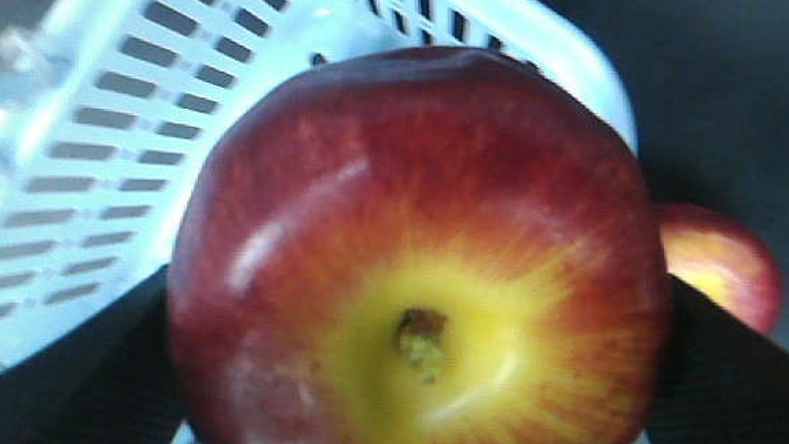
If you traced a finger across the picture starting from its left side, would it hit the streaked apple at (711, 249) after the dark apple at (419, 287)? yes
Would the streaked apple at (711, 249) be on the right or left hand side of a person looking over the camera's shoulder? right
